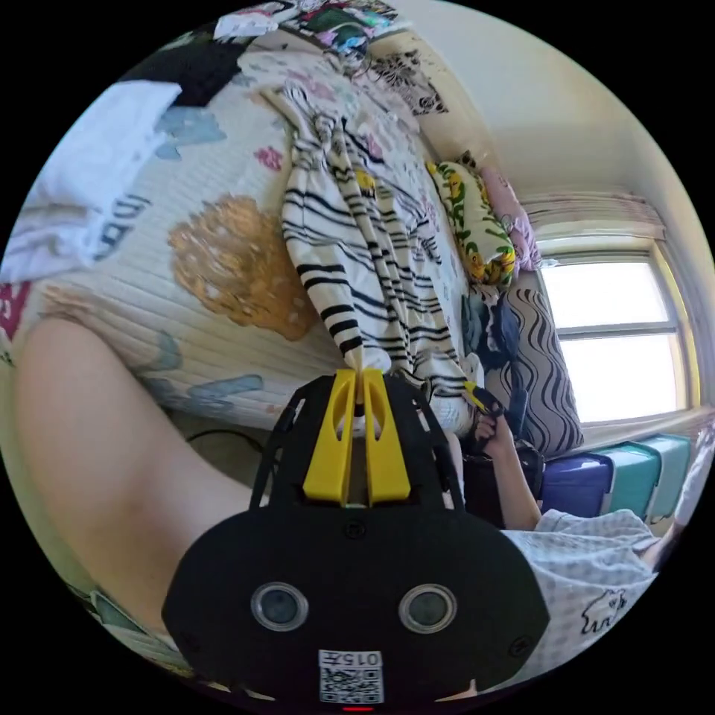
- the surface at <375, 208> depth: 476 millimeters.
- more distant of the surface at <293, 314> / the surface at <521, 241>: The surface at <521, 241>.
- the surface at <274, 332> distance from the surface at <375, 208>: 454 millimeters.
